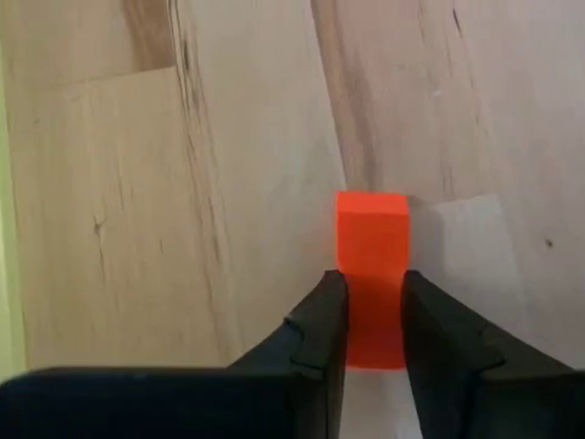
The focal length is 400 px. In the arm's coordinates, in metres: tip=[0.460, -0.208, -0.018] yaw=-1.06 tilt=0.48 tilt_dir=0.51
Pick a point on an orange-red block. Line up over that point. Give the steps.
Orange-red block: pixel (371, 238)
Going straight down, the gripper lands at: (380, 291)
Error right in the picture ≈ -0.004 m
Error up in the picture ≈ 0.014 m
Picture right, in the arm's axes = (cos(yaw), sin(yaw)) = (cos(-1.06), sin(-1.06)) = (0.489, -0.872)
Picture up, in the arm's axes = (-sin(yaw), cos(yaw)) = (0.872, 0.489)
Move = error right × picture right + error up × picture up = -0.004 × (0.489, -0.872) + 0.014 × (0.872, 0.489) = (0.010, 0.010) m
New position = tip + move = (0.460, -0.208) + (0.010, 0.010) = (0.470, -0.198) m
Length of the move = √(0.010² + 0.010²) = 0.014 m
Lined up before the move (within 0.02 m)? 0.014 < 0.02, so yes
